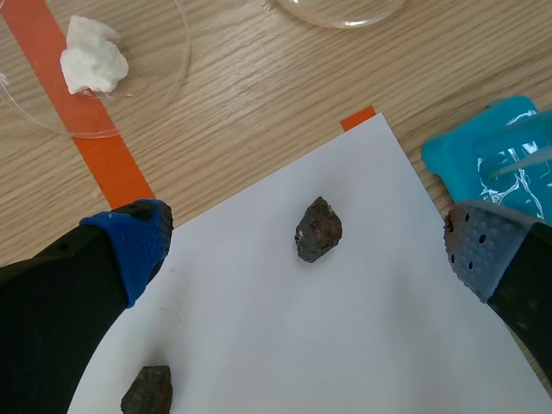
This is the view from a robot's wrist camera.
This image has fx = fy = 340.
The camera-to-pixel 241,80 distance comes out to 16.7 cm.
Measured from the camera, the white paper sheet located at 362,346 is 16.3 cm away.
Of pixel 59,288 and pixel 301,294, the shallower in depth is pixel 59,288.
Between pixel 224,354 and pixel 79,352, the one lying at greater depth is pixel 224,354.
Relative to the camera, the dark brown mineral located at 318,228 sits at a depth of 13.9 cm.
